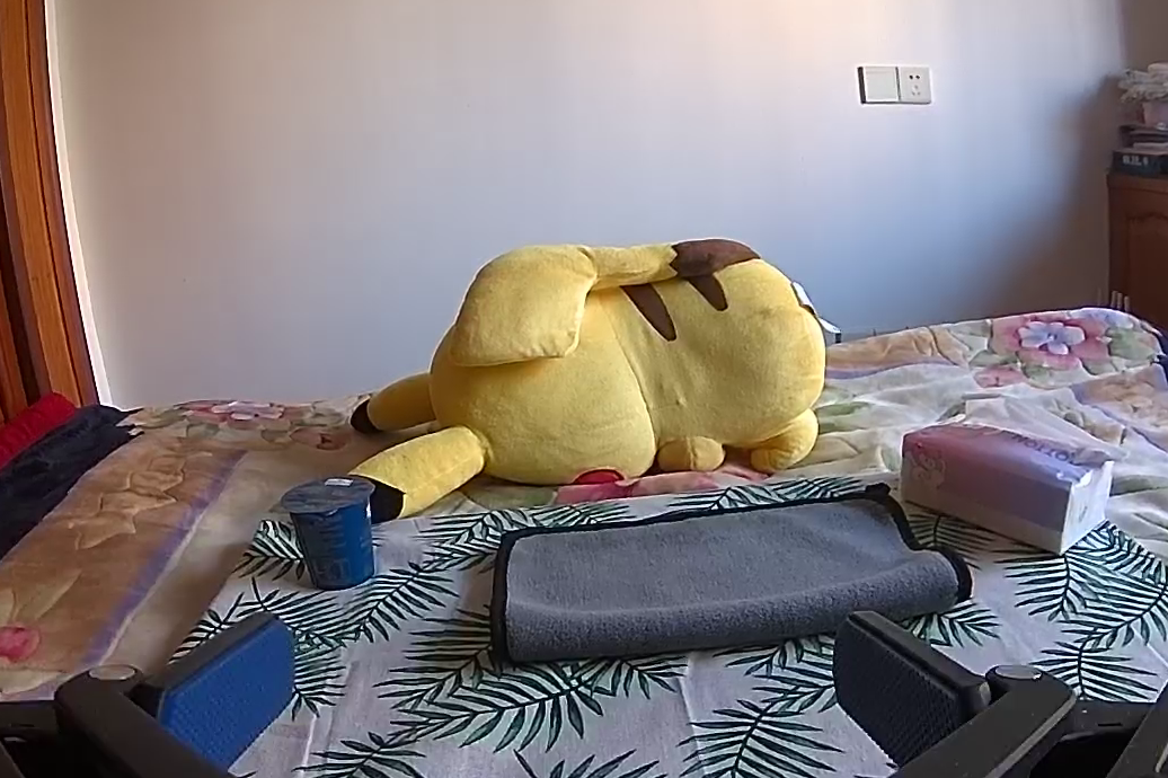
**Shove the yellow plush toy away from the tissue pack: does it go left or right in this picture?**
left

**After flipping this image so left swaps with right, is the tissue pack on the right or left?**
left

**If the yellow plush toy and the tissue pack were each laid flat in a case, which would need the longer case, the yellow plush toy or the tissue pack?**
the yellow plush toy

